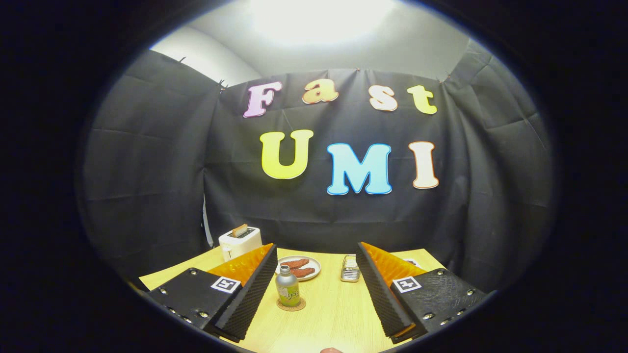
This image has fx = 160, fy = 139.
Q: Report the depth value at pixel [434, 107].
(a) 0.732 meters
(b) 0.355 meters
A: a
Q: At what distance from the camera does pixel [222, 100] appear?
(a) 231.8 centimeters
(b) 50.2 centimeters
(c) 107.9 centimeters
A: c
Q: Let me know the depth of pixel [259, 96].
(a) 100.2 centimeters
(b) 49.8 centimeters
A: a
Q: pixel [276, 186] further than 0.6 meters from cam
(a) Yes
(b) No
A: a
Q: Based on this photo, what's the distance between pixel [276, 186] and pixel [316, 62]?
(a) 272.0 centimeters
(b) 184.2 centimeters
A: a
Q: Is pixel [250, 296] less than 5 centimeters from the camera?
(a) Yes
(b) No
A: b
